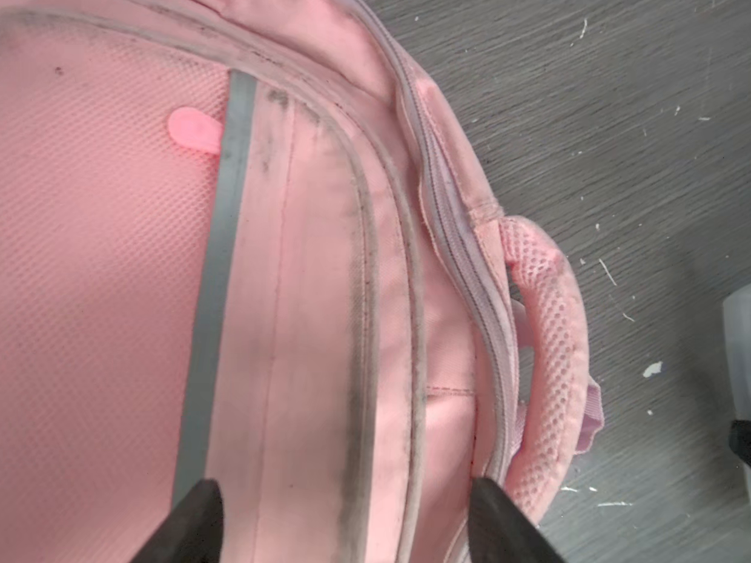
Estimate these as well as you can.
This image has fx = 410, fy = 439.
If you cut out the grey strip seen at (216, 272) and the padded handle seen at (551, 367) and pasted them in a row reversing their left-to-right order, which would be leftmost, the grey strip seen at (216, 272) or the padded handle seen at (551, 367)?
the padded handle
To make the padded handle seen at (551, 367) bump the grey strip seen at (216, 272) by a sideways shove, should the shove go leftward or rightward, as the camera sees it?
leftward
